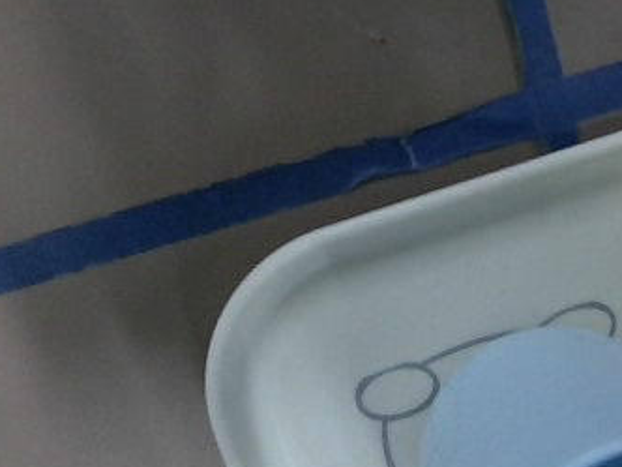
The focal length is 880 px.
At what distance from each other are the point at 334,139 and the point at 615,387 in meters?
0.079

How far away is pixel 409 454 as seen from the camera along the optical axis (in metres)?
0.202

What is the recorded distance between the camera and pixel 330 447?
0.201 meters

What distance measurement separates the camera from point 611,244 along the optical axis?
190 millimetres

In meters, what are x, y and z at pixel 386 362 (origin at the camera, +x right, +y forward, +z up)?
(0.017, 0.197, -0.029)

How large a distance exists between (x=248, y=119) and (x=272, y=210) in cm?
2.1

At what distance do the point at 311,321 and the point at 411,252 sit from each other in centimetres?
2.7

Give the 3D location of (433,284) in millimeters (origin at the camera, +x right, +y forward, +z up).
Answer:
(27, 193, -11)

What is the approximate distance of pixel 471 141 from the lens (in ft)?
0.628

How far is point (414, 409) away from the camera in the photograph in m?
0.199

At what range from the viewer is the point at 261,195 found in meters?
0.197

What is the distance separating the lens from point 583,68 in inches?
7.39

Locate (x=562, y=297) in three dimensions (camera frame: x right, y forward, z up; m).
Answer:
(0.056, 0.193, -0.014)

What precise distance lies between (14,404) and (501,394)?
0.112 metres

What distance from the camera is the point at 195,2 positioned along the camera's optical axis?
188 millimetres

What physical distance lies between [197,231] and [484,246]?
0.064 meters

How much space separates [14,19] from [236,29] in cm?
4.7

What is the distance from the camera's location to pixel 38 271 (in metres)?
0.201
